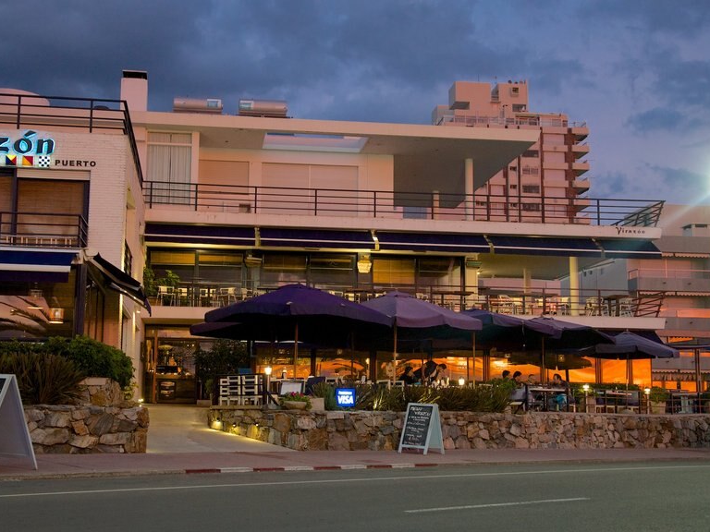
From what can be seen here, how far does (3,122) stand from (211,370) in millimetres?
10987

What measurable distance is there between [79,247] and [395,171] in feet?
67.0

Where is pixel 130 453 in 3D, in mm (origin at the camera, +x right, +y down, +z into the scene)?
(-3778, 3156, 16107)

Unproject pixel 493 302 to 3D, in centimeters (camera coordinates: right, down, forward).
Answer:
(490, 129, 3436)

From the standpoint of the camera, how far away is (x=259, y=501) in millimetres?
10523

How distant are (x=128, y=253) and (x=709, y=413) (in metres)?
17.3

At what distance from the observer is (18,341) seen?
1872 centimetres

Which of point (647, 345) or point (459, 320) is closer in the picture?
point (459, 320)

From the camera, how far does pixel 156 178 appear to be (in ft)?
112

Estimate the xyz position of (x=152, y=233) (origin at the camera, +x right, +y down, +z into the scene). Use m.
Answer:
(-6.80, -1.10, 32.05)

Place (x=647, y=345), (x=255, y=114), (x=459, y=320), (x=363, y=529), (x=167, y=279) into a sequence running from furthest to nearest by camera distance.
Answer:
1. (x=255, y=114)
2. (x=167, y=279)
3. (x=647, y=345)
4. (x=459, y=320)
5. (x=363, y=529)

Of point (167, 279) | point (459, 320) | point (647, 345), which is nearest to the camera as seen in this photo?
point (459, 320)

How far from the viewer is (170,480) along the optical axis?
12.7 m

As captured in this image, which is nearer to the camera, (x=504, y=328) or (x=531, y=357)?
(x=504, y=328)

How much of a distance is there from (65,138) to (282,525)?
54.4ft

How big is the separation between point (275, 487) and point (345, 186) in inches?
1004

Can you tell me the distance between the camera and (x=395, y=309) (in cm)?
2148

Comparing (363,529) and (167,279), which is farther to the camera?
(167,279)

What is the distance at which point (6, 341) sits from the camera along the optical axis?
1816cm

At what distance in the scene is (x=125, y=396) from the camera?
1894cm

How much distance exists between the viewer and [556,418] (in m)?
22.4

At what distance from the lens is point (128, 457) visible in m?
15.4

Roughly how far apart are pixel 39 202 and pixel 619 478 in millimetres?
15348
